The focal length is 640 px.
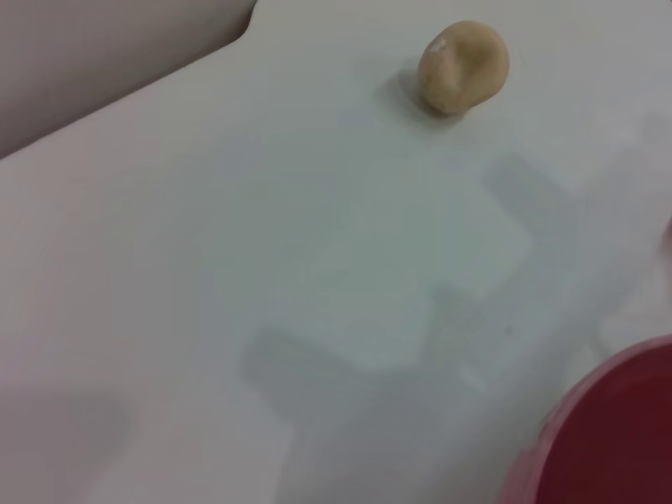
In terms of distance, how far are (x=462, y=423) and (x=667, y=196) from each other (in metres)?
0.259

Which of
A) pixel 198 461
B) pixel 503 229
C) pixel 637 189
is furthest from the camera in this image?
pixel 637 189

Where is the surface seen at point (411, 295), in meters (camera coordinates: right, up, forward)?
(0.045, -0.023, 0.351)

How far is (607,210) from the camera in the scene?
1.428 feet

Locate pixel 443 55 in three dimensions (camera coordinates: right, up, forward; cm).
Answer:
(7.5, 13.0, 42.0)

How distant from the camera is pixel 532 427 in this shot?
12.84 inches

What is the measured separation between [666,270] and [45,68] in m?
0.392

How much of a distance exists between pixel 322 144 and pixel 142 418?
7.87 inches

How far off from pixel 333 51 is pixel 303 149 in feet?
0.327

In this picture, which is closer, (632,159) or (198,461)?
(198,461)

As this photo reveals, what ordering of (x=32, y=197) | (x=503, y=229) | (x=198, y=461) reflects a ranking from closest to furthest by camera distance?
(x=198, y=461)
(x=32, y=197)
(x=503, y=229)

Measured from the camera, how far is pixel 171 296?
312mm

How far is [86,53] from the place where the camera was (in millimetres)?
363

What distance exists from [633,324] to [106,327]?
0.973 ft

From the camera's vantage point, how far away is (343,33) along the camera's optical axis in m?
0.466

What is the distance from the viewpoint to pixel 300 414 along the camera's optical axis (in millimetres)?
297

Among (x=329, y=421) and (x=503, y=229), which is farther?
(x=503, y=229)

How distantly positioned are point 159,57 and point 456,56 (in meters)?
0.193

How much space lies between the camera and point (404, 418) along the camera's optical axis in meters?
0.310

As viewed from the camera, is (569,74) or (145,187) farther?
(569,74)

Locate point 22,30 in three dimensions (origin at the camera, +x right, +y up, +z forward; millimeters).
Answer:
(-151, 110, 318)

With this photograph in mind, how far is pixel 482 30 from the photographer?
422 mm

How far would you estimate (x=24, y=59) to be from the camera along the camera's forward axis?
1.088ft
